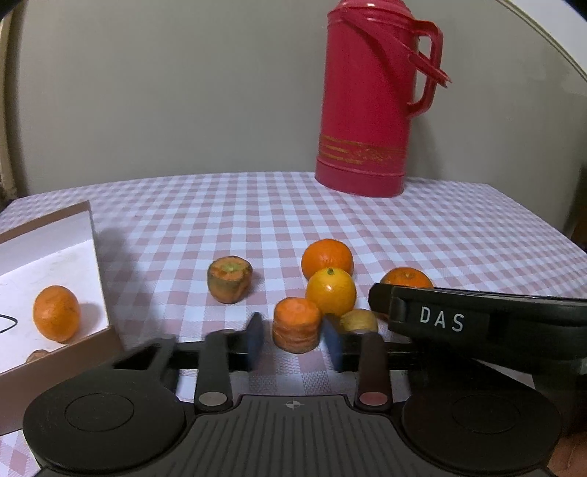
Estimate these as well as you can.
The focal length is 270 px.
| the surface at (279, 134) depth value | 18 in |
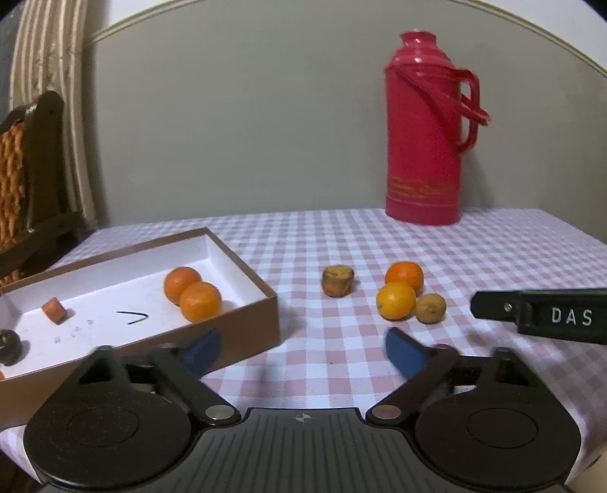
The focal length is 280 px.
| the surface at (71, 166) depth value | 20 in |
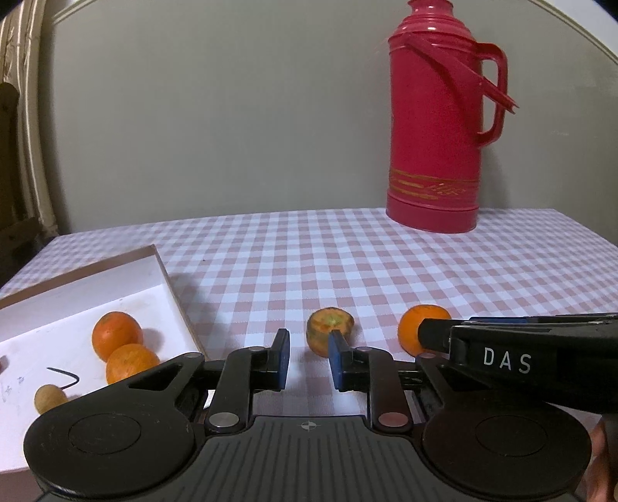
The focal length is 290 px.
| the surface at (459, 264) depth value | 12 in |
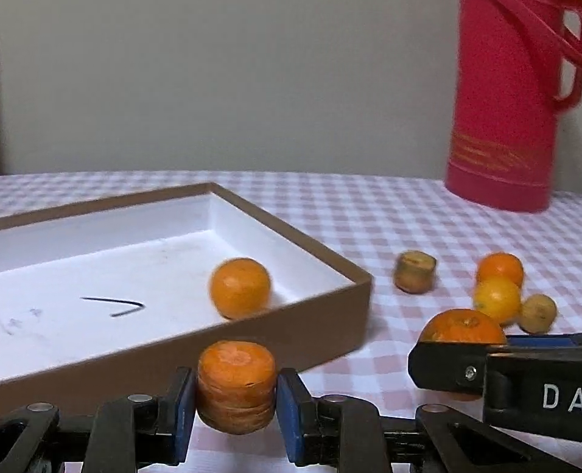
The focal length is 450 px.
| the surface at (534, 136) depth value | 19 in |
